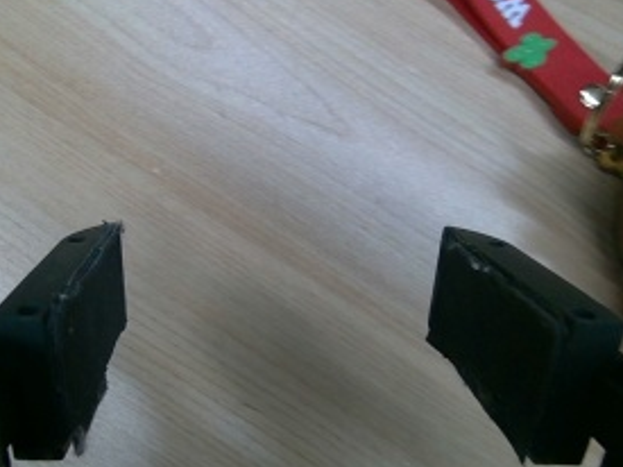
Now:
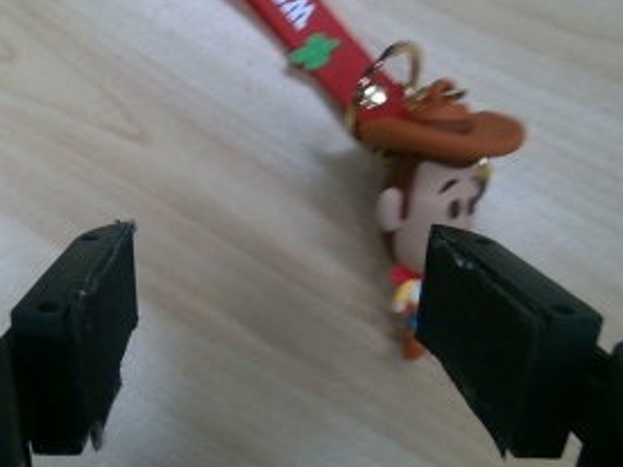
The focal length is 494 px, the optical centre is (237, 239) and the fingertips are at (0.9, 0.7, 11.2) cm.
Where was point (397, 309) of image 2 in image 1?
out of view
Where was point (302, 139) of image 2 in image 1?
[512, 140]
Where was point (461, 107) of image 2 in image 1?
out of view
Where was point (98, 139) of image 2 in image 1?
[298, 132]
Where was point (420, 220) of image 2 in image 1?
out of view
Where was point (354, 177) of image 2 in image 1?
[568, 182]
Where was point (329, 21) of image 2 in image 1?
[546, 21]
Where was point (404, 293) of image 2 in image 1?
out of view
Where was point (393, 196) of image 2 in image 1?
out of view
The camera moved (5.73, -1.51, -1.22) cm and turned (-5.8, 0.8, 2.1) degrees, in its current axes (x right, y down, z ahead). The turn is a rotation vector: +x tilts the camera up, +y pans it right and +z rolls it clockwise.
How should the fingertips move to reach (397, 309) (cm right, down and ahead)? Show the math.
Match in image 1: out of view, so can't triangulate
Depth by eye ≈ 13.7 cm
Right of the camera = (x - centre x) * depth / focal length = (397 - 237) * 13.7 / 494 = 4.4 cm
Down from the camera = (y - centre y) * depth / focal length = (309 - 239) * 13.7 / 494 = 1.9 cm
From the fingertips = (right, down, depth) - fingertips = (4.4, 1.9, 13.7) - (0.9, 0.7, 11.2) = (3.5, 1.2, 2.5) cm
Between the fingers? no
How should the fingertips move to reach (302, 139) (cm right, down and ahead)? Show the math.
Match in image 1: (512, 140)
Lens distortion: small
Without the rotation = (512, 140) rotated by (5.8, -0.8, -2.1) degrees = (505, 78)
Parallax in x = 505 - 302 = 203 px
Pixels from centre = 505 - 237 = 268 px
Depth = (focal length * move right - pixels from centre * move ahead) / parallax = (494 * 5.73 - 268 * (-1.22)) / 203 = (2830.62 - (-326.96)) / 203 = 3157.58 / 203 = 15.6 cm
Right of the camera = (x - centre x) * depth / focal length = (302 - 237) * 15.6 / 494 = 2.1 cm
Down from the camera = (y - centre y) * depth / focal length = (139 - 239) * 15.6 / 494 = -3.2 cm
From the fingertips = (right, down, depth) - fingertips = (2.1, -3.2, 15.6) - (0.9, 0.7, 11.2) = (1.2, -3.9, 4.4) cm
Between the fingers? no
